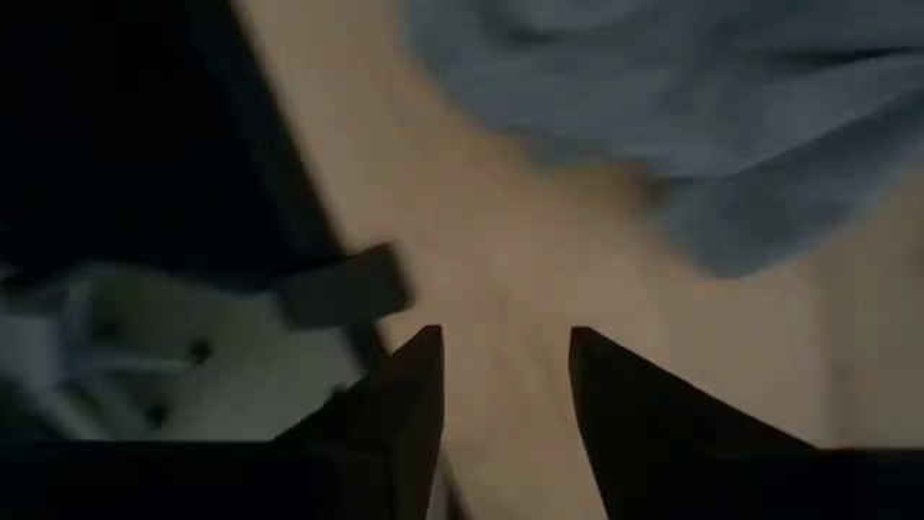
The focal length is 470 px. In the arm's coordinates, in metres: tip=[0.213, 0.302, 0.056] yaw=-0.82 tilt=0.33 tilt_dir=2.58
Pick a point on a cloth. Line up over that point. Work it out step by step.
Cloth: at (648, 87)
Where the gripper would land: (548, 249)
Offset right in the picture ≈ 0.023 m
Offset up in the picture ≈ 0.052 m
Picture right, in the arm's axes = (cos(yaw), sin(yaw)) = (cos(-0.82), sin(-0.82)) = (0.682, -0.731)
Picture up, in the arm's axes = (-sin(yaw), cos(yaw)) = (0.731, 0.682)
Move = offset right × picture right + offset up × picture up = 0.023 × (0.682, -0.731) + 0.052 × (0.731, 0.682) = (0.054, 0.019) m
Target = tip + move = (0.213, 0.302) + (0.054, 0.019) = (0.267, 0.321) m
Length of the move = √(0.054² + 0.019²) = 0.057 m
Lined up already (within 0.02 m)? 0.057 ≥ 0.02, so no
